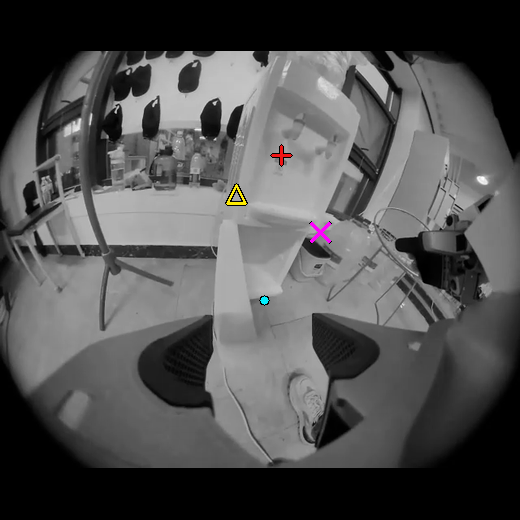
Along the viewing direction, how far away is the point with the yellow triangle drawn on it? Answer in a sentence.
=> From where the picture was taken, the point with the yellow triangle drawn on it is about 276 millimeters away.
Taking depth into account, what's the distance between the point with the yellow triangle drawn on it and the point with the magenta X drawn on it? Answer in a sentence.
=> The point with the yellow triangle drawn on it and the point with the magenta X drawn on it sit about 816 millimeters from each other.
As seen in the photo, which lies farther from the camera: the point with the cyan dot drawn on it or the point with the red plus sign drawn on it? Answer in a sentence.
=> Ranking the point with the cyan dot drawn on it and the point with the red plus sign drawn on it by depth, the farther comes out as the point with the cyan dot drawn on it.
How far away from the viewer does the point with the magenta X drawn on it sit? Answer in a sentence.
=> Along the camera's viewing axis, the point with the magenta X drawn on it is 904 millimeters out.
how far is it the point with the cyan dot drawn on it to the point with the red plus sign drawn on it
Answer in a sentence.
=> A string stretched from the point with the cyan dot drawn on it to the point with the red plus sign drawn on it would measure 608 millimeters.
